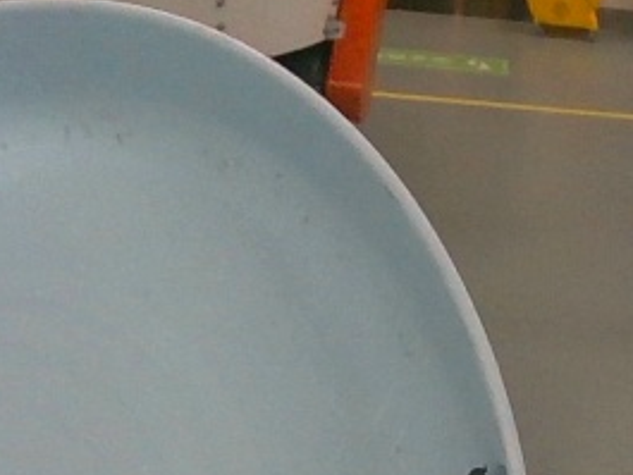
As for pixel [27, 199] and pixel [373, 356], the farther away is pixel [27, 199].
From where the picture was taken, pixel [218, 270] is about 0.13 m away.
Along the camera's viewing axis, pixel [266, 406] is 0.13 m out.
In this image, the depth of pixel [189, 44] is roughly 0.13 m.
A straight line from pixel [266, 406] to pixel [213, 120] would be 0.04 m long.
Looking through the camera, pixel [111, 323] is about 0.14 m away.
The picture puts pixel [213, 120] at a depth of 0.13 m.
